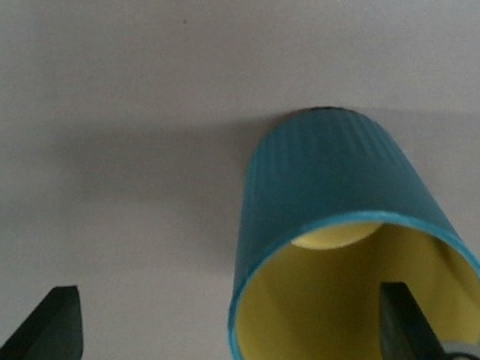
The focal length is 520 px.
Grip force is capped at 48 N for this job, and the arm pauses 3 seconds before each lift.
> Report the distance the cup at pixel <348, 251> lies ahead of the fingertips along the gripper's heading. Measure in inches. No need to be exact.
3
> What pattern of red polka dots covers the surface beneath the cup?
There are no polka dots; the surface is plain grey.
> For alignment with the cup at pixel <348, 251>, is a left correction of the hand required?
No
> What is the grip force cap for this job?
48 N
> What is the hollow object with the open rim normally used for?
Holding drinks
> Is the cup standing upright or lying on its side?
The cup is lying on its side.
